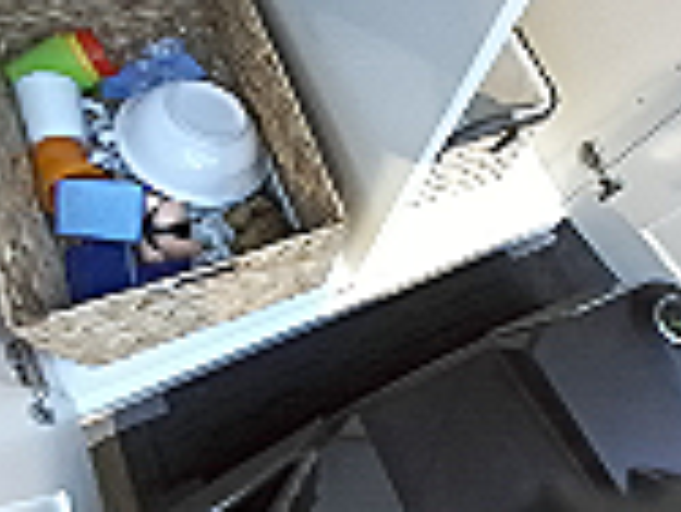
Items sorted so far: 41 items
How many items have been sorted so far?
So far, 41 items have been sorted.

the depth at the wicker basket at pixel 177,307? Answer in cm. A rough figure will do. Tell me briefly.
Approximately 51 centimetres.

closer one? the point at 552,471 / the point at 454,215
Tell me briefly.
The point at 552,471 is in front.

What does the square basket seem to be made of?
It seems to be made of a woven, straw-like material.

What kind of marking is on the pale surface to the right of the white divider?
It has a pattern of small dark dots or holes.

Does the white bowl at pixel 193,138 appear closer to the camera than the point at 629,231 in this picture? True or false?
True.

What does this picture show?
It shows an open cabinet with a basket of assorted colourful items and a bowl inside, seen at a tilt, with dark gripper parts along the bottom.

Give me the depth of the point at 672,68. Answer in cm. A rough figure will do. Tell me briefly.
Roughly 56 centimetres.

